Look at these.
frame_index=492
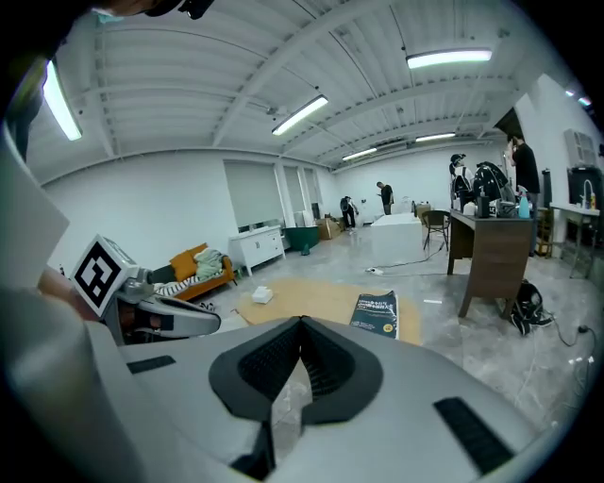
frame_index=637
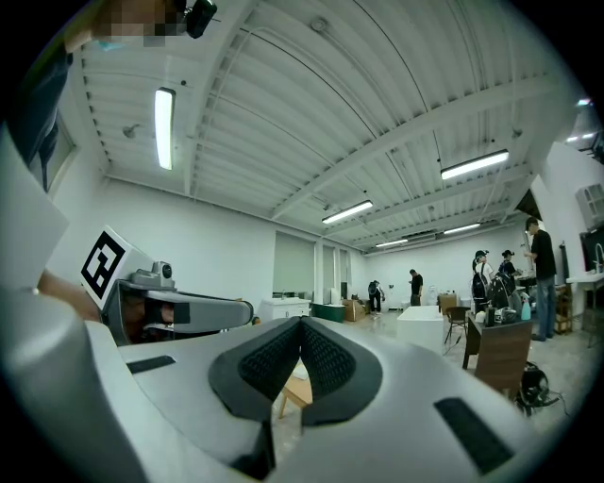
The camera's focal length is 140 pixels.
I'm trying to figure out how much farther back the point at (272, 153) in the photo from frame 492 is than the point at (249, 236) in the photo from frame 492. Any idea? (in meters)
The point at (272, 153) in the photo from frame 492 is farther by 0.7 m.

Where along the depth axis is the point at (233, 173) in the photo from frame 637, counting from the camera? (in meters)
About 2.1 m.

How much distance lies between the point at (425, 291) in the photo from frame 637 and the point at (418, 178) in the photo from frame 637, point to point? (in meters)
The distance is about 4.3 m.

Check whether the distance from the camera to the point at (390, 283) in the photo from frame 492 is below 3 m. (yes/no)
yes

